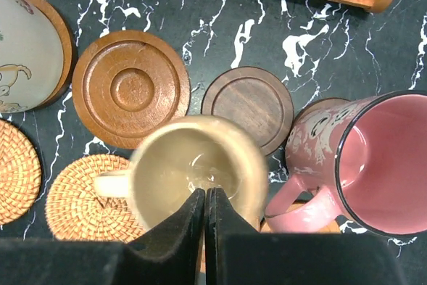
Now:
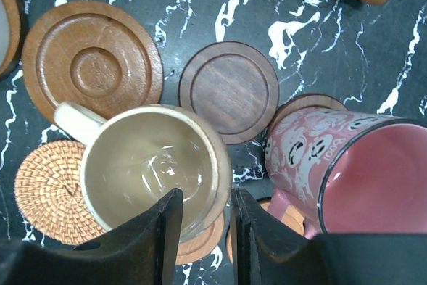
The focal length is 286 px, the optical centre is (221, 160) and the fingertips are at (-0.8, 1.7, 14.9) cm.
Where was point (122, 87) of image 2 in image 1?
[155, 101]
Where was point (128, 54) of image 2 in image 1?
[160, 72]
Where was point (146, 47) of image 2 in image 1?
[175, 65]
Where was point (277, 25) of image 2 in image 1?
[290, 38]
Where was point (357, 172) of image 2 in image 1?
[379, 159]
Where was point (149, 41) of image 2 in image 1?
[178, 60]
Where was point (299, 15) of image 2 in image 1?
[309, 29]
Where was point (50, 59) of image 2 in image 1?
[94, 80]
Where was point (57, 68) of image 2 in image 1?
[100, 88]
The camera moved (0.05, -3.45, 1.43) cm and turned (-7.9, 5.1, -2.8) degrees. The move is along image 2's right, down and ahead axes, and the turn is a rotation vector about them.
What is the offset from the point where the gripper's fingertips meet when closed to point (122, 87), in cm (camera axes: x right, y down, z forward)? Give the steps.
In image 1: (155, 101)
Lens distortion: small
Without the rotation = (155, 101) rotated by (7.9, -5.1, 2.8) degrees = (128, 52)
Disparity in y = 52 − 87 = -35 px
Pixels from centre = 52 − 160 = -108 px
Depth = (focal length × move down − pixels from centre × move ahead) / disparity = (286 × (-3.45) − (-108) × 1.43) / (-35) = (-986.7 − (-154.44)) / (-35) = -832.26 / (-35) = 23.8 cm
Right of the camera = (x − centre x) × depth / focal length = (122 − 221) × 23.8 / 286 = -8.2 cm
Down from the camera = (y − centre y) × depth / focal length = (87 − 160) × 23.8 / 286 = -6.1 cm
From the fingertips = (right, down, depth) − fingertips = (-8.2, -6.1, 23.8) − (-0.8, 1.7, 14.9) = (-7.4, -7.8, 8.9) cm
Would closing now pinch that exact spot? no
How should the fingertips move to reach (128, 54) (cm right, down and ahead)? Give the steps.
In image 1: (160, 72)
Lens distortion: small
Without the rotation = (160, 72) rotated by (7.9, -5.1, 2.8) degrees = (134, 20)
Disparity in y = 20 − 54 = -34 px
Pixels from centre = 20 − 160 = -140 px
Depth = (focal length × move down − pixels from centre × move ahead) / disparity = (286 × (-3.45) − (-140) × 1.43) / (-34) = (-986.7 − (-200.2)) / (-34) = -786.5 / (-34) = 23.1 cm
Right of the camera = (x − centre x) × depth / focal length = (128 − 221) × 23.1 / 286 = -7.5 cm
Down from the camera = (y − centre y) × depth / focal length = (54 − 160) × 23.1 / 286 = -8.6 cm
From the fingertips = (right, down, depth) − fingertips = (-7.5, -8.6, 23.1) − (-0.8, 1.7, 14.9) = (-6.7, -10.3, 8.2) cm
Would closing now pinch that exact spot? no
